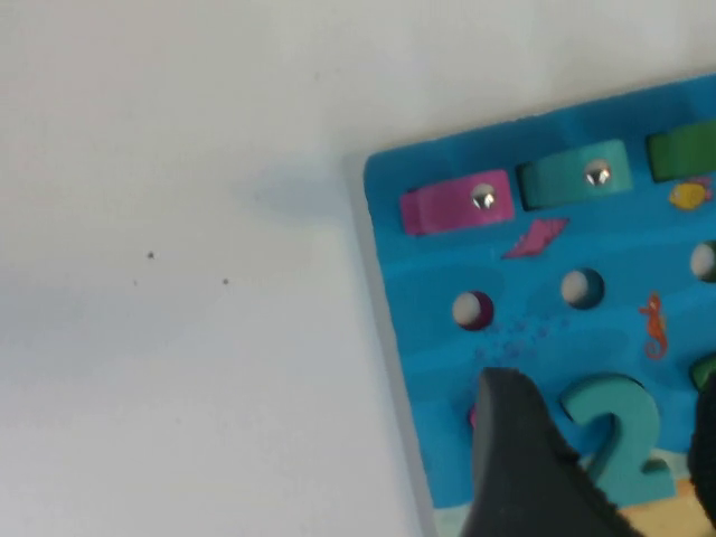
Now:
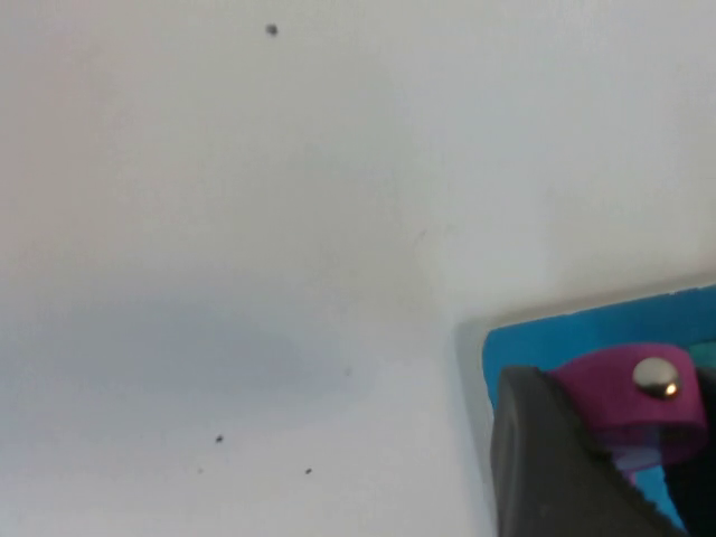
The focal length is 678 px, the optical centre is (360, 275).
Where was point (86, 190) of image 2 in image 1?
[35, 45]
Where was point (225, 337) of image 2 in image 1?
[158, 171]
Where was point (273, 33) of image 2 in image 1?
out of view
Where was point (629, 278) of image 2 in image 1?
[489, 115]
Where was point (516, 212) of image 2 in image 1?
[399, 60]
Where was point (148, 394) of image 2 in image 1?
[95, 220]
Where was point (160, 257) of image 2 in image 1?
[100, 103]
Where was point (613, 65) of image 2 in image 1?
out of view
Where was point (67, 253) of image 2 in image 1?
[21, 100]
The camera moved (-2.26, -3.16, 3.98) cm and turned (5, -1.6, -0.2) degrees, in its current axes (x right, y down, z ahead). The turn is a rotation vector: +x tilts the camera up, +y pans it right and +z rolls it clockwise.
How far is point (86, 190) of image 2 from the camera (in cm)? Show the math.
Same point in image 1: (35, 45)
Lens distortion: small
With the camera's turn undone = (35, 45) rotated by (-5, 1.6, 0.2) degrees = (66, 111)
Parallax in y = 111 - 190 = -79 px
Pixels from centre = 111 - 275 = -164 px
Depth = (focal length · move down - pixels from centre · move ahead) / parallax = (678 · (-3.16) - (-164) · 3.98) / (-79) = (-2142.48 - (-652.72)) / (-79) = -1489.76 / (-79) = 18.9 cm
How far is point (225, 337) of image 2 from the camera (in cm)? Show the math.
Same point in image 1: (158, 171)
Lens distortion: small
With the camera's turn undone = (158, 171) rotated by (-5, 1.6, 0.2) degrees = (181, 231)
Parallax in y = 231 - 337 = -106 px
Pixels from centre = 231 - 275 = -44 px
Depth = (focal length · move down - pixels from centre · move ahead) / parallax = (678 · (-3.16) - (-44) · 3.98) / (-106) = (-2142.48 - (-175.12)) / (-106) = -1967.36 / (-106) = 18.6 cm
